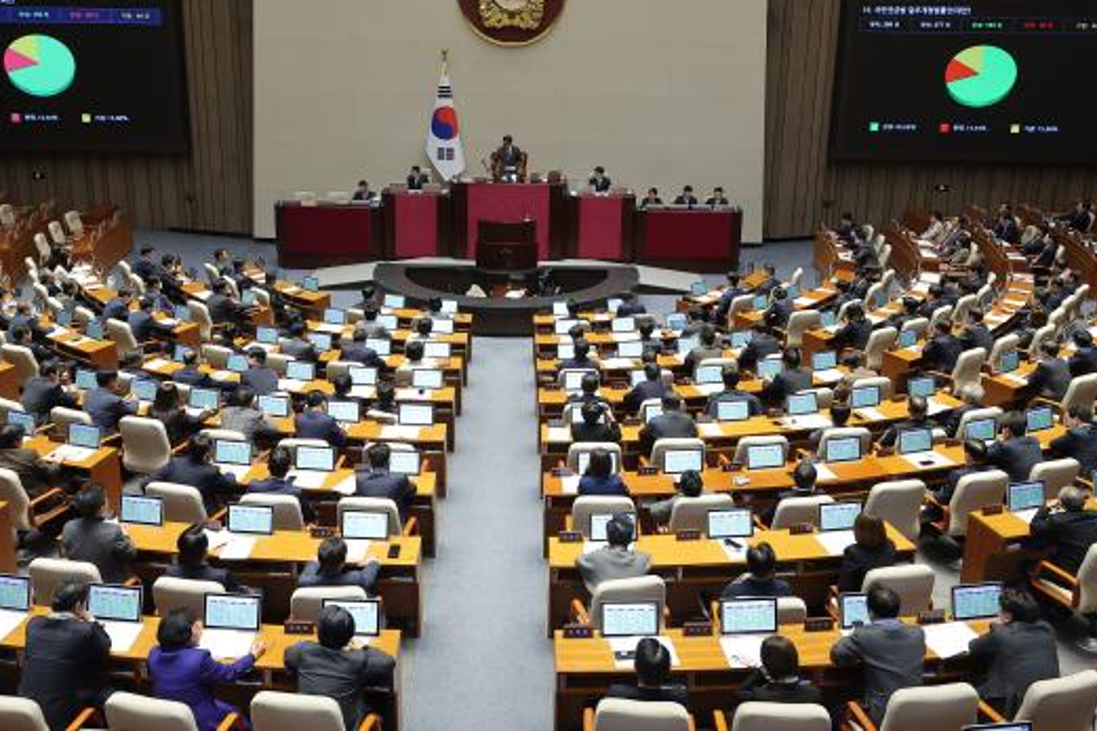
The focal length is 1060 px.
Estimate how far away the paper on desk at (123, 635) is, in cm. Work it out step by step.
Endpoints: (98, 623), (143, 623)
True size ≈ 26.8 cm
Size in pixels = 143 − 98 = 45 px
Distance = focal length × true size / size in pixels = 1060 × 26.8 / 45 = 631.3 cm
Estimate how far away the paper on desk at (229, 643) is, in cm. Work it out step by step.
Endpoints: (200, 641), (254, 645)
True size ≈ 31.7 cm
Size in pixels = √((254 − 200)² + (645 − 641)²) = 54 px
Distance = focal length × true size / size in pixels = 1060 × 31.7 / 54 = 622.3 cm
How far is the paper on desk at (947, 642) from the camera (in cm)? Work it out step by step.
Endpoints: (924, 641), (978, 634)
True size ≈ 32.5 cm
Size in pixels = √((978 − 924)² + (641 − 634)²) = 54 px
Distance = focal length × true size / size in pixels = 1060 × 32.5 / 54 = 638.0 cm
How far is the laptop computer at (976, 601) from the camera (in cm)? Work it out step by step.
Endpoints: (950, 601), (1000, 601)
True size ≈ 31.5 cm
Size in pixels = 1000 − 950 = 50 px
Distance = focal length × true size / size in pixels = 1060 × 31.5 / 50 = 667.8 cm
